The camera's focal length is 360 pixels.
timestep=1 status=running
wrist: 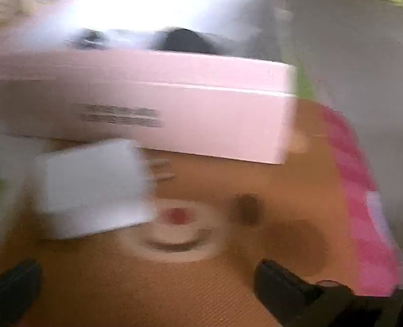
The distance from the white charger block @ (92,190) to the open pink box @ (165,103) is 0.07 m.
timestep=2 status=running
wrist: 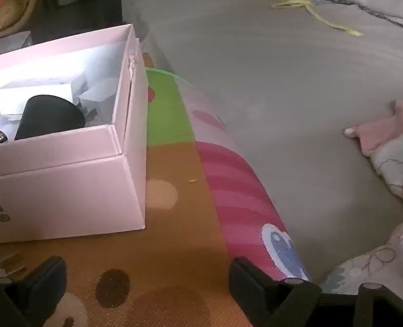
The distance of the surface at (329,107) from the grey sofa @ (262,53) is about 0.22 m.
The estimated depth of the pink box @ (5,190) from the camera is 0.17 m.
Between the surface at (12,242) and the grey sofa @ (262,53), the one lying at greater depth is the grey sofa @ (262,53).
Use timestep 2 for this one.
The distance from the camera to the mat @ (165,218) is 0.21 m.
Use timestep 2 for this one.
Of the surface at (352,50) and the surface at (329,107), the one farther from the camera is the surface at (352,50).
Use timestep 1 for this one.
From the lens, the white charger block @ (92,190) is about 0.18 m away.
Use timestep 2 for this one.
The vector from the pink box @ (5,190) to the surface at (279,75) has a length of 0.46 m.
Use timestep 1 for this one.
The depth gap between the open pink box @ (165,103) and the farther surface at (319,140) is 0.04 m.
